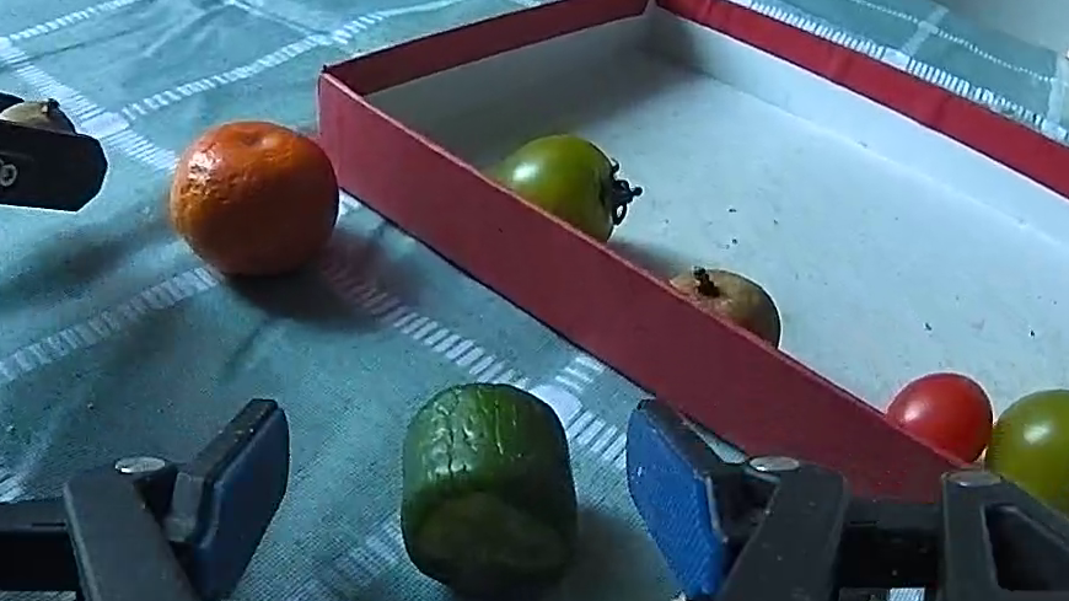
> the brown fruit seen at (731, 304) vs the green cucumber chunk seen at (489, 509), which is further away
the brown fruit
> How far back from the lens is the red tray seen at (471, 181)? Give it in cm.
22.7 cm
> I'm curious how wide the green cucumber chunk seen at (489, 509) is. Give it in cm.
3.0 cm
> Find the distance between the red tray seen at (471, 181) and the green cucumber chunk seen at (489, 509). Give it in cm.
9.4 cm
